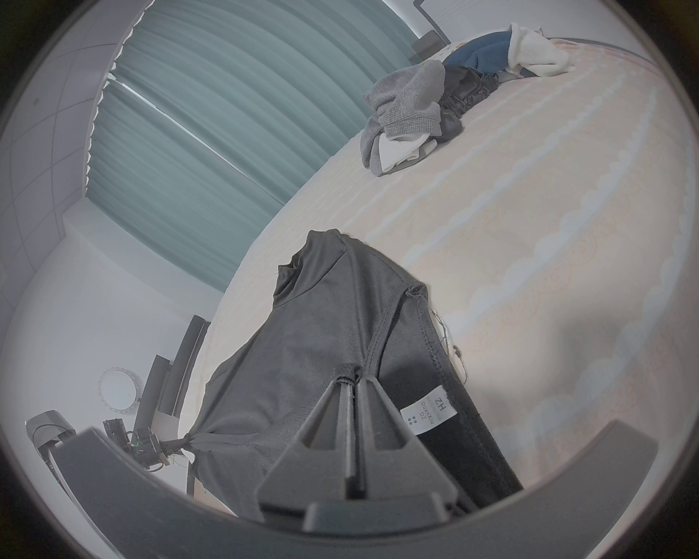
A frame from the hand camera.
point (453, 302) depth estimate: 122 mm
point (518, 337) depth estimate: 81 mm
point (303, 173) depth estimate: 1338 mm
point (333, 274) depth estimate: 247 mm
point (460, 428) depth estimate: 75 mm
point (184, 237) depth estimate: 1615 mm
